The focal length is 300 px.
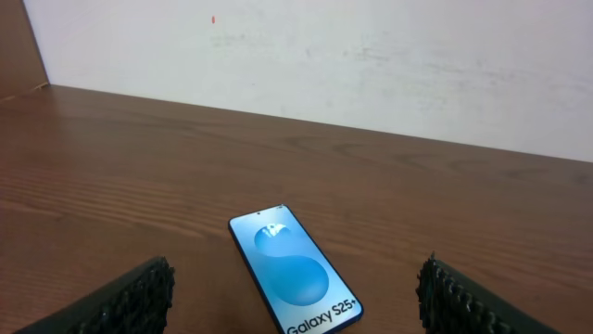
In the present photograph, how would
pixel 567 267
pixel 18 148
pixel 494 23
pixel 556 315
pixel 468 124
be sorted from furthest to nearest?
pixel 468 124
pixel 494 23
pixel 18 148
pixel 567 267
pixel 556 315

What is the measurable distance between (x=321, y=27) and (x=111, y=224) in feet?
1.430

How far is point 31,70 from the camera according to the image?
0.573m

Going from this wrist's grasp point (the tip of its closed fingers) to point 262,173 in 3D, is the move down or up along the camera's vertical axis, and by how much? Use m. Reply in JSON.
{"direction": "up", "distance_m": 0.024}

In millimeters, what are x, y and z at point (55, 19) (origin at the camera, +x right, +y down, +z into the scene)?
(-449, -272, 548)

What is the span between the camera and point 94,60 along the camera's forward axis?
583mm

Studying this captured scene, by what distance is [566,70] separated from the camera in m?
0.531

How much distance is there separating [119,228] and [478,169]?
55.4 cm

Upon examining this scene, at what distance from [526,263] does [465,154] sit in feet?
0.890

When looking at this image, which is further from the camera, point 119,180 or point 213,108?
point 213,108

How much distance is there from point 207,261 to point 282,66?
0.392 metres

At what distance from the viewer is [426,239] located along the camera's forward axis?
0.358m

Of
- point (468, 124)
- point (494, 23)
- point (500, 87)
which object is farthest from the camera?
point (468, 124)

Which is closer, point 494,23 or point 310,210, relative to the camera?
point 310,210

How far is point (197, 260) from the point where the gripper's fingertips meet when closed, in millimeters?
227

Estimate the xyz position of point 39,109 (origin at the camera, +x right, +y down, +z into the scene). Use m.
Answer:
(-0.449, -0.099, 0.514)

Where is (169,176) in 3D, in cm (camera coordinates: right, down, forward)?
(-17.3, 1.3, 40.0)

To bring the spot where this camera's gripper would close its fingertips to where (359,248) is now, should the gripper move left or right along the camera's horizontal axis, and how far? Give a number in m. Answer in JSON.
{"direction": "right", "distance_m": 0.068}

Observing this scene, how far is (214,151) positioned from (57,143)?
223 mm

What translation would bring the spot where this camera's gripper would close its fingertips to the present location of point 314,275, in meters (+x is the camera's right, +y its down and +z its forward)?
(0.016, 0.067, 0.187)

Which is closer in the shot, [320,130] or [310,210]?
[310,210]

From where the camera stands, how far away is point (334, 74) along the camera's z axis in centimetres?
56.1

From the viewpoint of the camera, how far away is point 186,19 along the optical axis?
0.532 metres

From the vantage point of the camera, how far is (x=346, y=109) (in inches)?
23.37

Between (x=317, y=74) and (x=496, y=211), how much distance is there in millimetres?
367

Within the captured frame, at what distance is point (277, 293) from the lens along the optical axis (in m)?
0.262

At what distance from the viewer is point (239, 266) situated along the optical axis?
292mm
